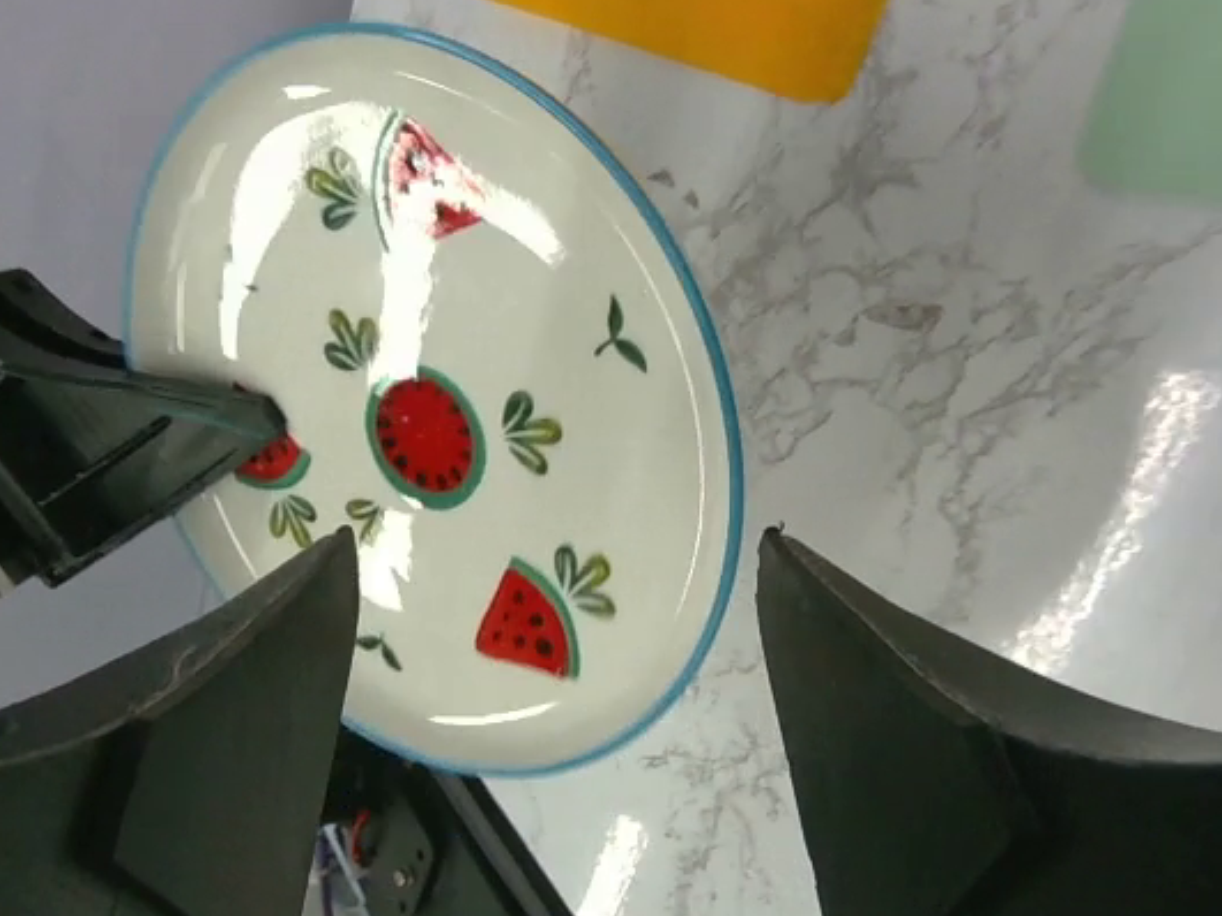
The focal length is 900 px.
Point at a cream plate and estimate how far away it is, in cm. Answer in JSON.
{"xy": [385, 238], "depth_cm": 23.8}
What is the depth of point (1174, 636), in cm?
22.1
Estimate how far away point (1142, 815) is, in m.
0.049
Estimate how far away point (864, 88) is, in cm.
29.3
